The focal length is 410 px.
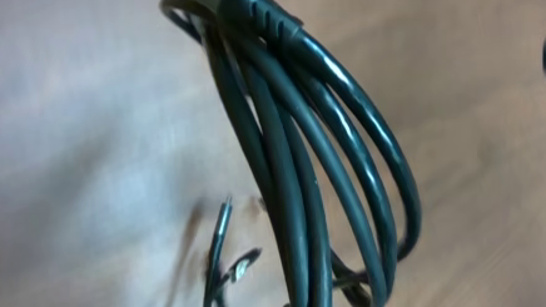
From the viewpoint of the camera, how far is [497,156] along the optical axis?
476 millimetres

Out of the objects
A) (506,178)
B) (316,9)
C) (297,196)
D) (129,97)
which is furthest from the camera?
(506,178)

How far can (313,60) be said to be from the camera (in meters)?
0.082

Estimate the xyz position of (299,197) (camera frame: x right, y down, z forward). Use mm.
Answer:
(6, 9, 81)

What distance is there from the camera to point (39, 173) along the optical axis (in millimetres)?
277

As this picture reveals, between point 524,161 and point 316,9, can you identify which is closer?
point 316,9

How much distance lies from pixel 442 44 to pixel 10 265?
1.479ft

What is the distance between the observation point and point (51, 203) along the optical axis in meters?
0.277

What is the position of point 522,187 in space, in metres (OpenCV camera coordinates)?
(0.322, 0.043, 0.489)

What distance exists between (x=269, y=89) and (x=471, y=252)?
0.433 metres

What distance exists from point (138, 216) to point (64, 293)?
0.066m

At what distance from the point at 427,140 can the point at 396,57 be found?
0.095m

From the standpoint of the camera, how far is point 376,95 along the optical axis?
0.406 meters

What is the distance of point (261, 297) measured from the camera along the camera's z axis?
12.77 inches

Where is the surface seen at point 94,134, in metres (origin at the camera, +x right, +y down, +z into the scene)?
(-0.121, -0.012, 0.294)

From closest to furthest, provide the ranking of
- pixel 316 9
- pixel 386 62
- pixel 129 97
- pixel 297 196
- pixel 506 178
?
pixel 297 196 → pixel 129 97 → pixel 316 9 → pixel 386 62 → pixel 506 178

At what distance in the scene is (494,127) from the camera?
479 mm

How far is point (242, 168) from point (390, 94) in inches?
7.10

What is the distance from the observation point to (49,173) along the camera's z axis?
0.915ft

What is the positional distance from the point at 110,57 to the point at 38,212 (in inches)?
4.57

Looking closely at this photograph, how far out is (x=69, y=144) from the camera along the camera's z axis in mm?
286

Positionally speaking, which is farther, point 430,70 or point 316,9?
point 430,70

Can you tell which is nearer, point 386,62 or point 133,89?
point 133,89
